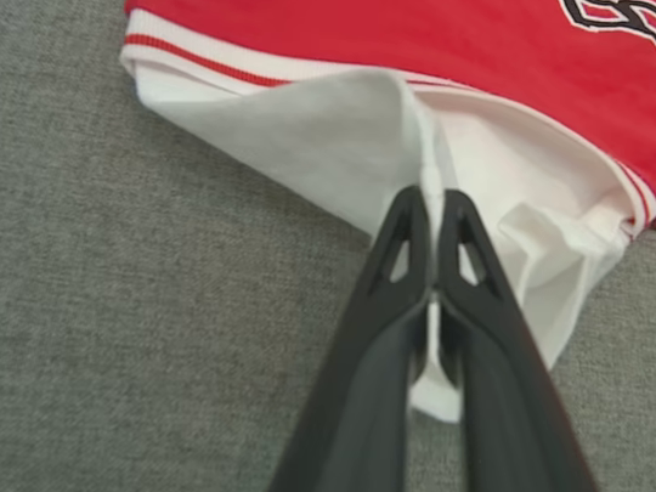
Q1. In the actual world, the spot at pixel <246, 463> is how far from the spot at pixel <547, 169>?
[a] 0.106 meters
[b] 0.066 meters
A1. [a] 0.106 meters

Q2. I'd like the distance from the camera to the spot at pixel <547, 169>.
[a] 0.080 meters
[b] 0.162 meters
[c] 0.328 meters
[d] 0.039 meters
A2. [b] 0.162 meters

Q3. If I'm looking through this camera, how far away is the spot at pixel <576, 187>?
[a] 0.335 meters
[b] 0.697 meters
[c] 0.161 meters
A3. [c] 0.161 meters

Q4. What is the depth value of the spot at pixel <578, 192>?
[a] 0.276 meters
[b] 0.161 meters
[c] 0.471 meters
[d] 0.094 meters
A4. [b] 0.161 meters

